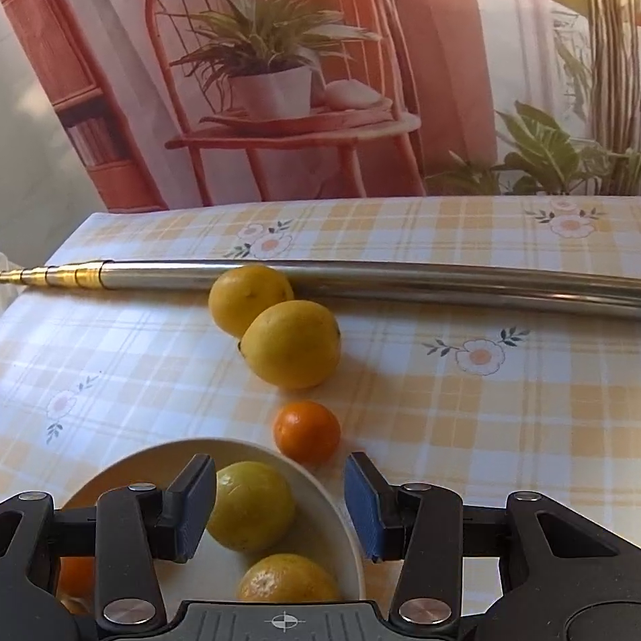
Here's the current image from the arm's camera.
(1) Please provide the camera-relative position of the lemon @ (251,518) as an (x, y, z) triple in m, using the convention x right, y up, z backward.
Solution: (-0.013, -0.081, -0.228)
